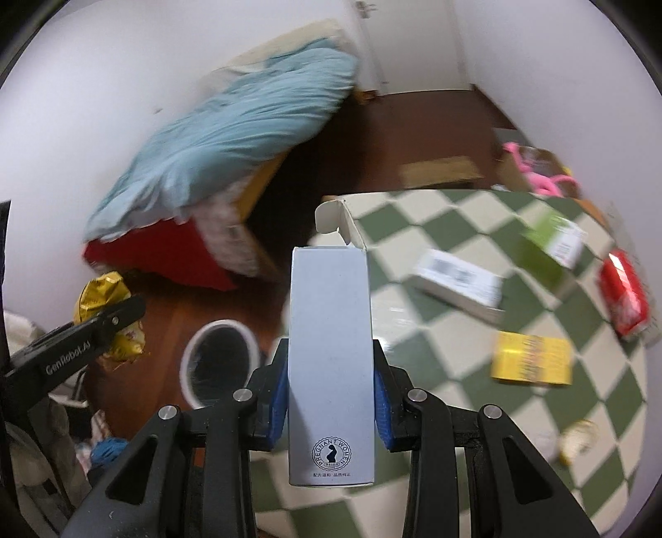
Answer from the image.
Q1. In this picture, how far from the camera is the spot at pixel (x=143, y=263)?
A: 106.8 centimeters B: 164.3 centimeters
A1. A

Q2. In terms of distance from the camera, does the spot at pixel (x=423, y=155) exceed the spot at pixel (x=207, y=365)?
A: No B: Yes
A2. B

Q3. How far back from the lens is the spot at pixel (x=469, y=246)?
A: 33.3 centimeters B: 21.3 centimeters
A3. A

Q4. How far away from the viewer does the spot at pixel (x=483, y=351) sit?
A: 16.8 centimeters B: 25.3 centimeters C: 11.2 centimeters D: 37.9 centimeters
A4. B

